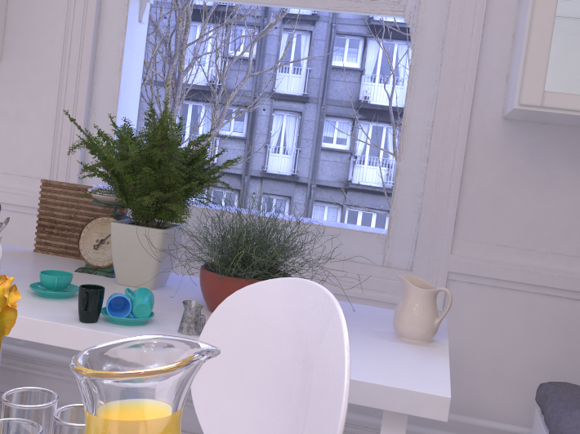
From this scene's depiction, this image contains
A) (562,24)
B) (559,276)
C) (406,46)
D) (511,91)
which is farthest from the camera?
(406,46)

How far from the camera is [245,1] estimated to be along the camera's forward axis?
2.59 metres

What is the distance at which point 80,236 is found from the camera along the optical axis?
7.02ft

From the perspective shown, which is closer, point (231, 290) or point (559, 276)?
point (231, 290)

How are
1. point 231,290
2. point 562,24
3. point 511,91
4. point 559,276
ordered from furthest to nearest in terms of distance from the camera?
point 559,276, point 511,91, point 562,24, point 231,290

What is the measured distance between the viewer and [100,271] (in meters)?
2.11

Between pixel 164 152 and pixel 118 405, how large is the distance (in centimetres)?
139

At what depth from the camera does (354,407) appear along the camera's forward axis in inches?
97.5

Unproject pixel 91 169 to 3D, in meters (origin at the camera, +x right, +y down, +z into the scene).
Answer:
(-0.54, -0.13, 1.98)

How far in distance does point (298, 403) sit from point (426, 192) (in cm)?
134

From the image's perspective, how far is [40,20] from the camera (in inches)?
103

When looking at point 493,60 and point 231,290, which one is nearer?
point 231,290

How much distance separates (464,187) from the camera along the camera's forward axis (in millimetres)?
2353

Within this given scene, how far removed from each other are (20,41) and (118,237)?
1096mm

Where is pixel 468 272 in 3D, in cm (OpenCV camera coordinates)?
(58, 18, 235)

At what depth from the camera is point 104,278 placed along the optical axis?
207 cm

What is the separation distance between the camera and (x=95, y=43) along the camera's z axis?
8.54ft

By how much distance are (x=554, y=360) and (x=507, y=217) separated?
0.48 metres

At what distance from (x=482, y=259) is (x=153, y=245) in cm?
106

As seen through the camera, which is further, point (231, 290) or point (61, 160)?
point (61, 160)

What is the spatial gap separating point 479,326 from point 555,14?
102 centimetres

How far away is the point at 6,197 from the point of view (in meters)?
2.66

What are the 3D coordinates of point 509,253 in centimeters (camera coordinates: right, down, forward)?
(70, 12, 233)
